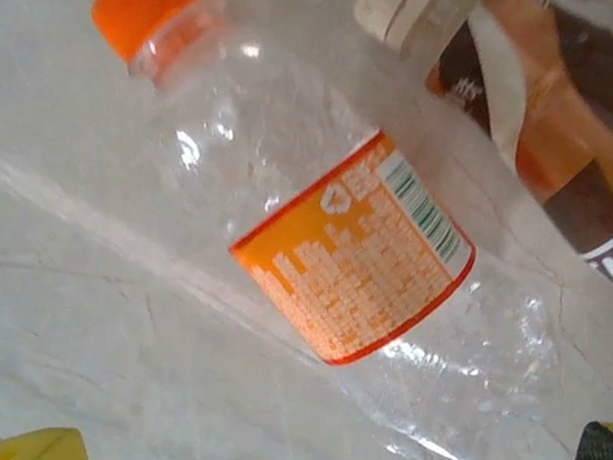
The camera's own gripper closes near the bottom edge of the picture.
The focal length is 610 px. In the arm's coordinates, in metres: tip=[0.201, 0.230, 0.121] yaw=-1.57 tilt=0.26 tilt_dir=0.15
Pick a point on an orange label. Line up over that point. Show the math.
Orange label: pixel (363, 256)
Spot straight below the gripper: (339, 329)
Offset right in the image ≈ 0.006 m
Offset up in the image ≈ 0.019 m
Image right, in the arm's axes = (cos(yaw), sin(yaw)) = (cos(-1.57), sin(-1.57)) = (0.001, -1.000)
Image up, in the arm's axes = (-sin(yaw), cos(yaw)) = (1.000, 0.001)
Move = offset right * image right + offset up * image up = 0.006 * (0.001, -1.000) + 0.019 * (1.000, 0.001) = (0.019, -0.006) m
Target = tip + move = (0.201, 0.230) + (0.019, -0.006) = (0.220, 0.224) m
Length of the move = sqrt(0.019^2 + (-0.006)^2) = 0.01992 m
Lined up to begin with (within 0.02 m)? 0.01992 < 0.02, so yes
